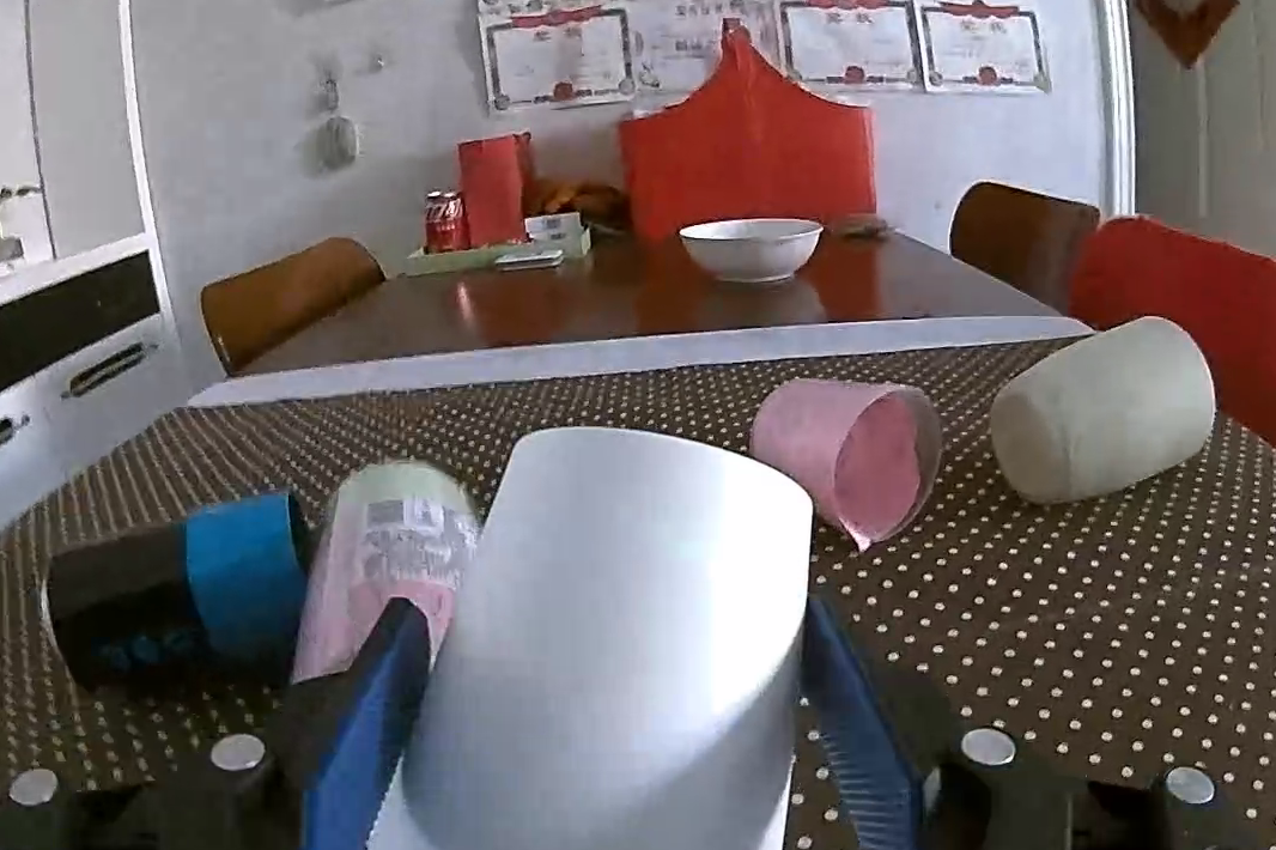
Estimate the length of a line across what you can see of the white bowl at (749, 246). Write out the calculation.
Actual size ≈ 14.7 cm
Edge pixels: (688, 254), (815, 249)
Size in the image = sqrt((815 - 688)^2 + (254 - 249)^2) = 127 px
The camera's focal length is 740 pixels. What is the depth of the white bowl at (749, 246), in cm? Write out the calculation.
Distance from the camera = focal length * actual size / size in the image = 740 * 14.7 / 127 = 85.7 cm
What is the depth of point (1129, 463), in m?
0.278
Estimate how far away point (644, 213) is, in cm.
116.2
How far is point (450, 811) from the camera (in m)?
0.087
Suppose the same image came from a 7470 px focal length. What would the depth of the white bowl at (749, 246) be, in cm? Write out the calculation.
Distance from the camera = focal length * actual size / size in the image = 7470 * 14.7 / 127 = 864.6 cm
